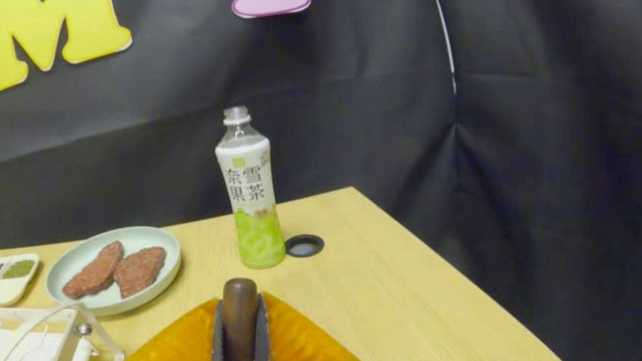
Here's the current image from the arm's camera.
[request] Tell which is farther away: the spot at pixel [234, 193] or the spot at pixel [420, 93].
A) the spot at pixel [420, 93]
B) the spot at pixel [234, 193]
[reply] A
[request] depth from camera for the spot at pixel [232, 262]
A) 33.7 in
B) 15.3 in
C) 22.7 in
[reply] B
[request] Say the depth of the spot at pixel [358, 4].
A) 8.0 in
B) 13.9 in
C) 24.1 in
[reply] C
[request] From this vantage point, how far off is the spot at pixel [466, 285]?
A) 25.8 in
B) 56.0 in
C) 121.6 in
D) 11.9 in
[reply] D
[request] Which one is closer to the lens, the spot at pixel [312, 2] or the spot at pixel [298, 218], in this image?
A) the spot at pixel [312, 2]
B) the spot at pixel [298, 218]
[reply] B
